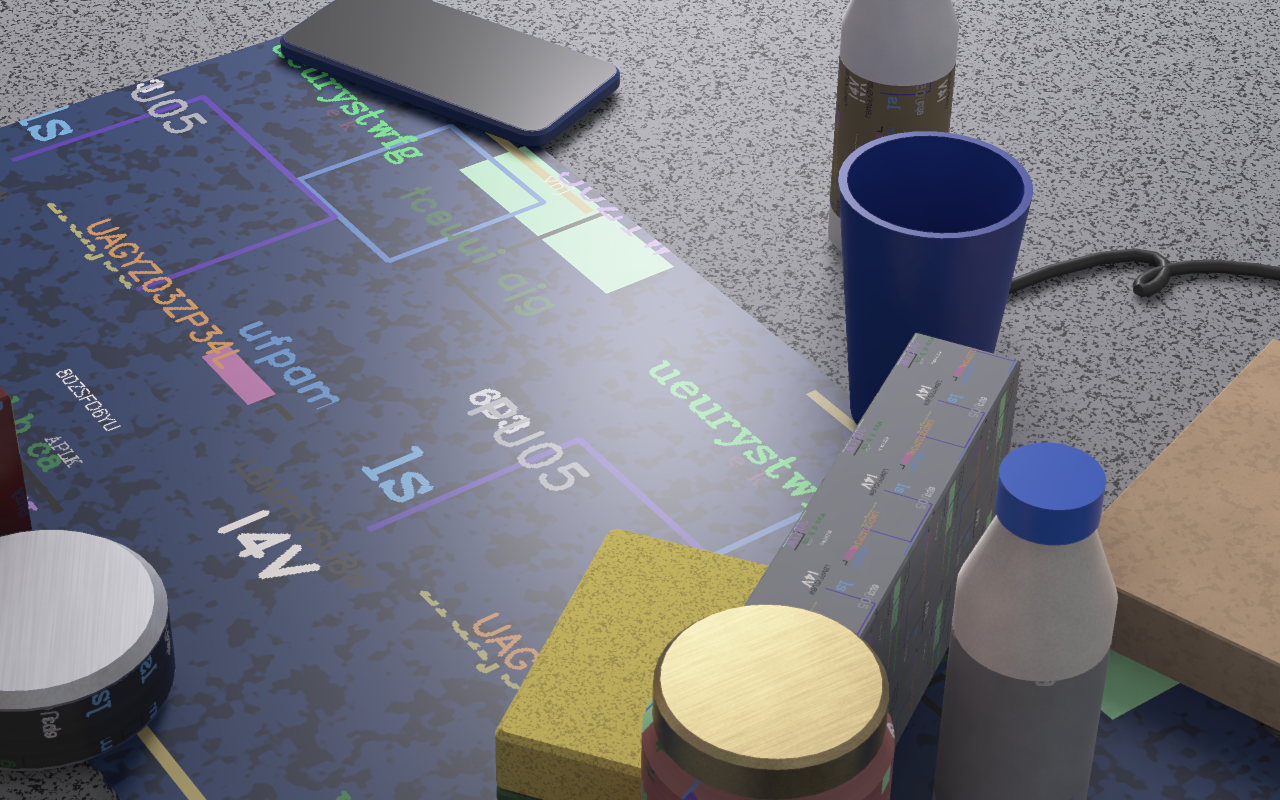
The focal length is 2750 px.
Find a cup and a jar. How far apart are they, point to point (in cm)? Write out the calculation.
Cup: at (925, 266), depth ≈ 94.8 cm
Jar: at (767, 711), depth ≈ 72.3 cm
Offset across the image ≈ 14.3 cm
Depth offset = 94.8 − 72.3 = 22.5 cm
Total distance = √(offset across the image² + depth offset²) = √(14.3² + 22.5²) = 26.7 cm
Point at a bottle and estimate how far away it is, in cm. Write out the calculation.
Position in the image: (1030, 637)
Edge pixels: (953, 616), (1111, 635)
Span in pixels = √((1111 − 953)² + (635 − 616)²) = 159 px
Physical span ≈ 4.5 cm
Distance from the camera = focal length × physical span / span in pixels = 2750 × 4.5 / 159 = 77.8 cm
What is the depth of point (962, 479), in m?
0.874
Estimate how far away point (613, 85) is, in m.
1.200
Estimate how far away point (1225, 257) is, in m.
1.115
